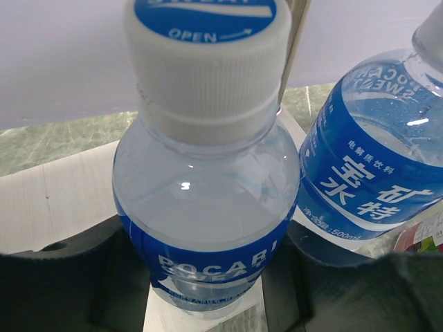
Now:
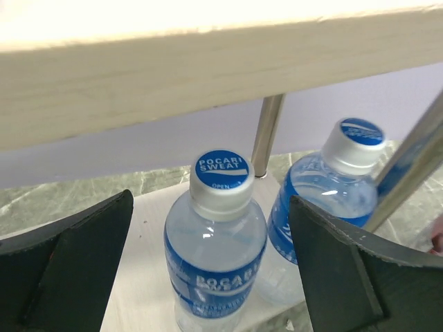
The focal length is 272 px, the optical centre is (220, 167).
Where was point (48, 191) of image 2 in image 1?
[16, 138]
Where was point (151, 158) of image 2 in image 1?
[137, 94]
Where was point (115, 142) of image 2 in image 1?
[89, 74]
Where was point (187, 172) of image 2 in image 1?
hidden
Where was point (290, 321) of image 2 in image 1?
hidden
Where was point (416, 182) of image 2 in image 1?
out of view
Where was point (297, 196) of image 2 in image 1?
moved
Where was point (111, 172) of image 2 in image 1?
[91, 113]
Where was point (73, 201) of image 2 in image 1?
[46, 149]
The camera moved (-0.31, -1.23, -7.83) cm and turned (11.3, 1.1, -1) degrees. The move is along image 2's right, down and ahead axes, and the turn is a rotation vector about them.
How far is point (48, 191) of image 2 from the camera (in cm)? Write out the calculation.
Match in image 1: (16, 138)
Lens distortion: small
With the camera's turn undone = (16, 138) rotated by (-11.3, -1.1, 1) degrees = (8, 188)
Shift in x = 8 - 48 = -40 px
Pixels from centre = 8 - 220 = -212 px
Depth = (focal length × move right - pixels from centre × move ahead) / shift = (272 × (-0.31) - (-212) × (-7.83)) / (-40) = (-84.32 - 1659.96) / (-40) = -1744.28 / (-40) = 43.6 cm
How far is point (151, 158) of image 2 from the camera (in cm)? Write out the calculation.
Match in image 1: (137, 94)
Lens distortion: small
With the camera's turn undone = (137, 94) rotated by (-11.3, -1.1, 1) degrees = (135, 148)
Shift in x = 135 - 151 = -16 px
Pixels from centre = 135 - 220 = -85 px
Depth = (focal length × move right - pixels from centre × move ahead) / shift = (272 × (-0.31) - (-85) × (-7.83)) / (-16) = (-84.32 - 665.55) / (-16) = -749.87 / (-16) = 46.9 cm
